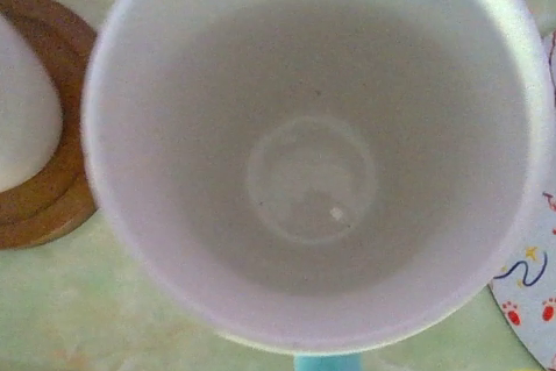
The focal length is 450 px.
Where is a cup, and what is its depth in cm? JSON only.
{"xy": [319, 116], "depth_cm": 17.6}
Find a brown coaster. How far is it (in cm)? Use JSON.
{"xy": [42, 209], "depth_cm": 18.5}
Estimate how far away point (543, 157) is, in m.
0.077
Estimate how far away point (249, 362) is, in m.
0.188
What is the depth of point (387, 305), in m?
0.083
